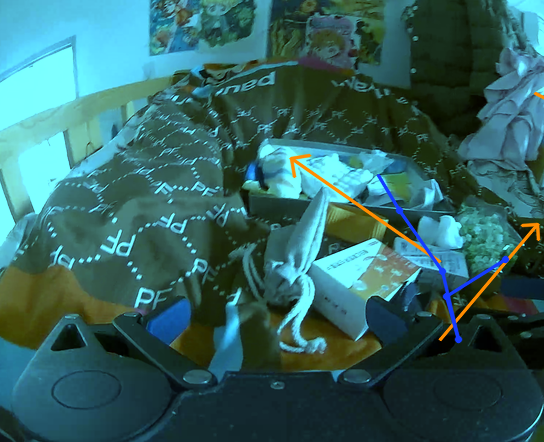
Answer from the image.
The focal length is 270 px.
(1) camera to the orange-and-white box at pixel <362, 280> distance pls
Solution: about 24.3 cm
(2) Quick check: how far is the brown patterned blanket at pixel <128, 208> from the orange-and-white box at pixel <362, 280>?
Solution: about 25.1 cm
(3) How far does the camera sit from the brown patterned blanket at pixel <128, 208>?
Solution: about 26.7 cm
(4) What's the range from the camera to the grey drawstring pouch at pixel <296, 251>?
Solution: about 25.4 cm
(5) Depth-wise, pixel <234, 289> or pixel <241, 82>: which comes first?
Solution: pixel <234, 289>
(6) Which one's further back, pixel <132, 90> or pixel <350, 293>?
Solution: pixel <132, 90>
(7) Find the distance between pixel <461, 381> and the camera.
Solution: about 4.6 cm
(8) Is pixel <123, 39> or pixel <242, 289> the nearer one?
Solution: pixel <242, 289>
